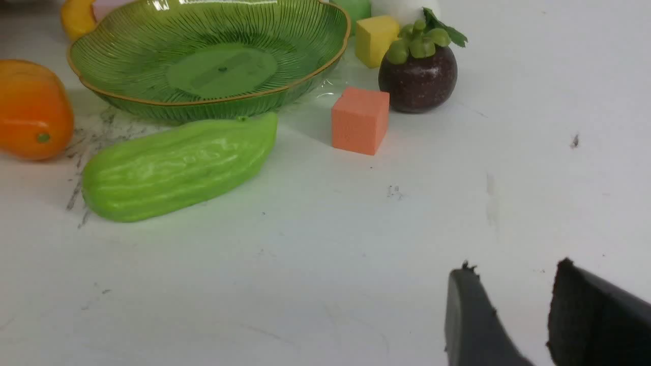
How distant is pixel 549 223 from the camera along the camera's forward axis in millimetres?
293

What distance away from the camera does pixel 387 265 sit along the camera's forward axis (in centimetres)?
27.1

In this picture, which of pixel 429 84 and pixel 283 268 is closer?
pixel 283 268

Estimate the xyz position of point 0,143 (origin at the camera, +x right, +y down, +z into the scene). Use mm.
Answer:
(-232, -33, 320)

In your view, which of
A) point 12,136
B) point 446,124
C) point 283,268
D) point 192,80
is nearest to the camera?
point 283,268

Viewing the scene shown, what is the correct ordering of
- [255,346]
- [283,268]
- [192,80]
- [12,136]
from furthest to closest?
1. [192,80]
2. [12,136]
3. [283,268]
4. [255,346]

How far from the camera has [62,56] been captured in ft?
1.587

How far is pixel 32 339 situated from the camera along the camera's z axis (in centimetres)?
24.1

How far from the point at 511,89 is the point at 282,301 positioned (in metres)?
0.287

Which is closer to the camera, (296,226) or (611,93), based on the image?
(296,226)

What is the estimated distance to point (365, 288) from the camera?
0.851ft

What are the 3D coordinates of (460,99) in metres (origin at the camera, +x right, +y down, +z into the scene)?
(0.109, -0.081, 0.403)

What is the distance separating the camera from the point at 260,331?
0.242m

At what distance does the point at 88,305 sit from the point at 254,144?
135 mm

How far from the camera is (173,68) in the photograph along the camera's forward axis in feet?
1.484

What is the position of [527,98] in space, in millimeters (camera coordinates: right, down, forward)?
(166, -80, 400)

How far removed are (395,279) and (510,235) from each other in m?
0.081

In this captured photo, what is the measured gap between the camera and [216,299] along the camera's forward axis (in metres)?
0.257

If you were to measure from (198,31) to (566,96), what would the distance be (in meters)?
0.370

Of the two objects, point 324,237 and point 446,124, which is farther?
point 446,124

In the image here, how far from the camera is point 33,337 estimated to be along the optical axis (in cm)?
24.2

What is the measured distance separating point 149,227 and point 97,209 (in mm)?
32

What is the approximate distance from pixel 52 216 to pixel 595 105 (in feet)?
1.390
